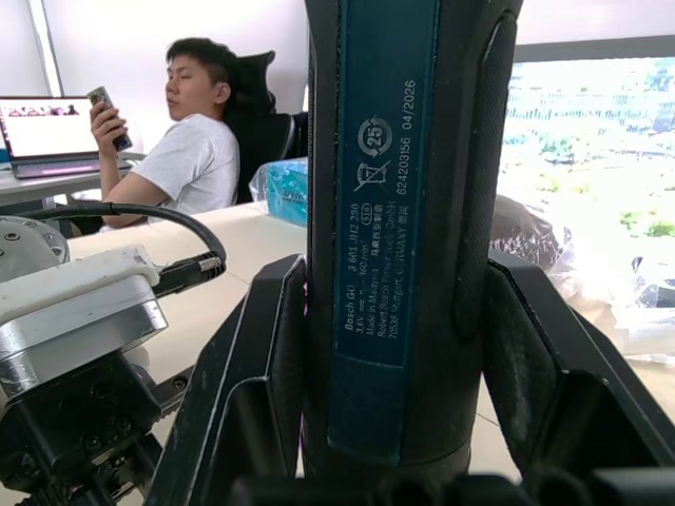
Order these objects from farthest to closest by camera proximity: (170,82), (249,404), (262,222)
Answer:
(170,82) > (262,222) > (249,404)

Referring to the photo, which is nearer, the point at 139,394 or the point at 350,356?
the point at 350,356

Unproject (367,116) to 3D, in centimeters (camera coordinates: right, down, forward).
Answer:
(0.5, -2.2, 6.7)

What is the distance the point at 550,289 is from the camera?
7.2 centimetres

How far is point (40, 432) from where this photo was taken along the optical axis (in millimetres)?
117

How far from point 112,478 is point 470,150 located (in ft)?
0.475

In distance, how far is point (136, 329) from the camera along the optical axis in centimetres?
11.9

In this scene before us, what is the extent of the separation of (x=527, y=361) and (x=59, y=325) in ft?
0.370

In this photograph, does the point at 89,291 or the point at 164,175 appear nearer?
the point at 89,291

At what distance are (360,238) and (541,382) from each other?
0.036 meters

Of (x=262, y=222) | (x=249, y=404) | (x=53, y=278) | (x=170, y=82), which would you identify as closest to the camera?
(x=249, y=404)

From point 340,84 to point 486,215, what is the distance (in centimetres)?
3.3

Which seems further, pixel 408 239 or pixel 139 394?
pixel 139 394

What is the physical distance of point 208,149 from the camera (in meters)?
0.928

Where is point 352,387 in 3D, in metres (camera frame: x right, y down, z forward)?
(0.003, 0.027, 0.080)

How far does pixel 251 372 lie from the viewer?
0.199 feet

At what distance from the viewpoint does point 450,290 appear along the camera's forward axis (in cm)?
7.3

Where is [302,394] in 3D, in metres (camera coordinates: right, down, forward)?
(-0.007, 0.029, 0.083)

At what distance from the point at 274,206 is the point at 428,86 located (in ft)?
2.196

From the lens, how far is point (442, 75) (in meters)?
0.063

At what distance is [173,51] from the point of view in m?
0.969

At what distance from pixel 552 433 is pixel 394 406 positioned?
2.8 cm

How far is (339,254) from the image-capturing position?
7.4 cm
